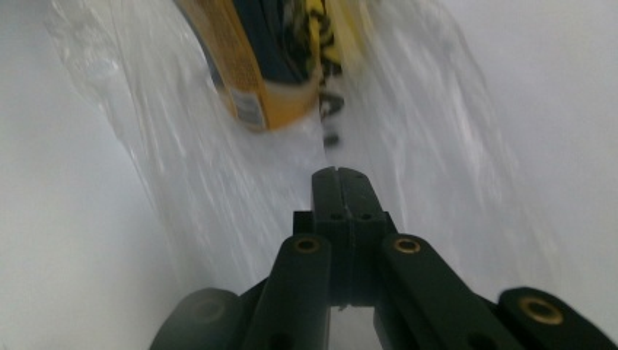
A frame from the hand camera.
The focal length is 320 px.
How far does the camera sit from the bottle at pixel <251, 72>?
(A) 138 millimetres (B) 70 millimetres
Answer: (A)
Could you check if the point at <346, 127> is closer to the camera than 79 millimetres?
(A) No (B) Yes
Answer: (A)
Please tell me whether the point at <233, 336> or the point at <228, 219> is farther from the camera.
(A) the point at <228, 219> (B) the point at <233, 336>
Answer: (A)
